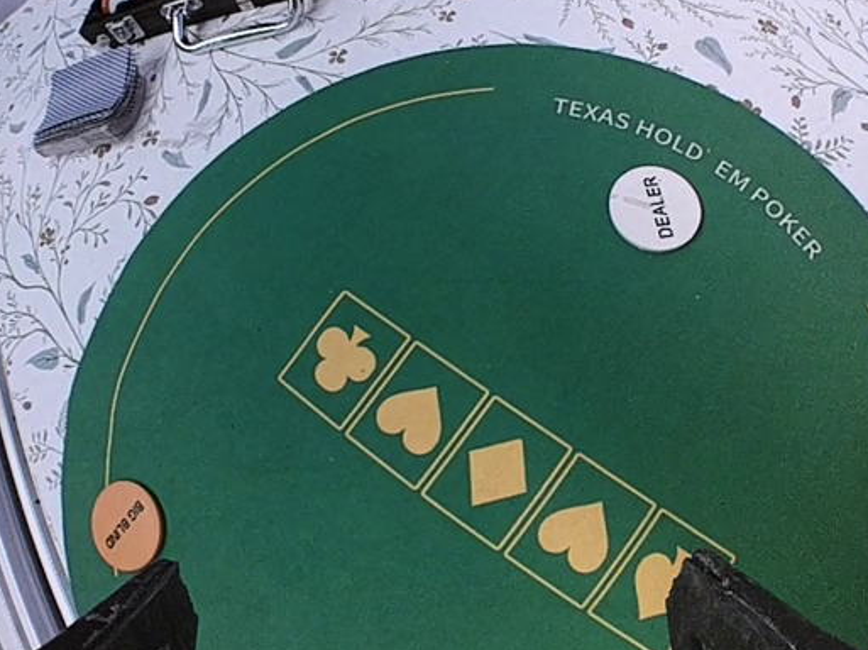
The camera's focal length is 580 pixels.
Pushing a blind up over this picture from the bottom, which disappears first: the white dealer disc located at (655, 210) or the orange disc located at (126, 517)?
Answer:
the orange disc
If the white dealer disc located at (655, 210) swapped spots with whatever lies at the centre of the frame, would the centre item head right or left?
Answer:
right
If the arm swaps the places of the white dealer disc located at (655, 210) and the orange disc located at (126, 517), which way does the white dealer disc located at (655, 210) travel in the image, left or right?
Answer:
left
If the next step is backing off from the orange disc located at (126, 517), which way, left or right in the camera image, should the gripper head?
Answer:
right
